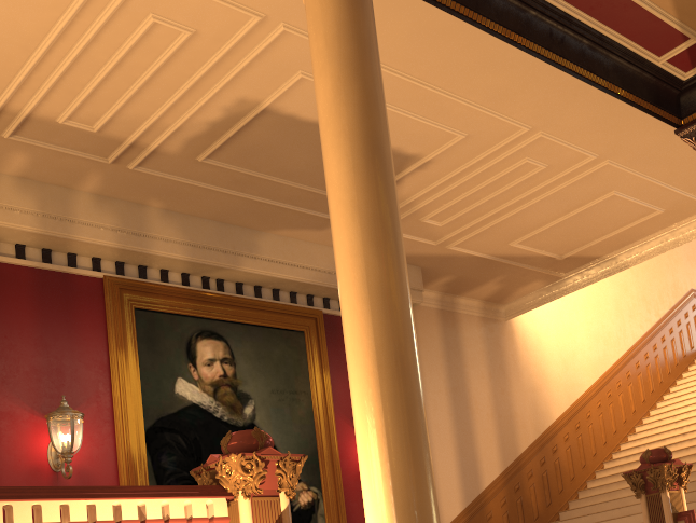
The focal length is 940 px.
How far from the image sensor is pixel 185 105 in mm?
8022

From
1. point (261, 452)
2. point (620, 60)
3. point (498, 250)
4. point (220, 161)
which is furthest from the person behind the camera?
point (498, 250)

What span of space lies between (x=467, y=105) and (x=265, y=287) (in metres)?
3.34

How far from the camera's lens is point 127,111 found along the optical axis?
8037 mm

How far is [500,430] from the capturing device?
1248 cm

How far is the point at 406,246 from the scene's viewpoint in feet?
36.2

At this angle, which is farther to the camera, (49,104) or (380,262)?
(49,104)

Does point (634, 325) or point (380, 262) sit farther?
point (634, 325)

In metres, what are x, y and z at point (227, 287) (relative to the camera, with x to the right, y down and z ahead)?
(-1.25, 0.29, 10.29)

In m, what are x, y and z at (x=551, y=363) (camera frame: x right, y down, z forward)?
(2.99, 1.46, 13.70)

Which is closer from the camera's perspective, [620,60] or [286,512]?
[286,512]

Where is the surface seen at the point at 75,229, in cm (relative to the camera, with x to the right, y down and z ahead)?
(-239, -23, 897)

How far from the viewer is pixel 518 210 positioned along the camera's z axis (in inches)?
408

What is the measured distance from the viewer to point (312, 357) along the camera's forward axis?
10.5 meters

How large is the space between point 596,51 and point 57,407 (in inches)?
212

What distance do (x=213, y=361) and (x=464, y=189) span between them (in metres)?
3.06

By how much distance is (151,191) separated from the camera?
30.4ft

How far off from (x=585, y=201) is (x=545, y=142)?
60.2 inches

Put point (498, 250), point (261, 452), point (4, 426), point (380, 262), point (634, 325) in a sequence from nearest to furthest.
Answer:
point (380, 262) < point (261, 452) < point (4, 426) < point (498, 250) < point (634, 325)

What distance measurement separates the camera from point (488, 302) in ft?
43.0

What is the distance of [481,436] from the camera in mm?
12200

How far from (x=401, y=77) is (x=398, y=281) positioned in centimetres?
358

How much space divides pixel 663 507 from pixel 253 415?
4.30 metres
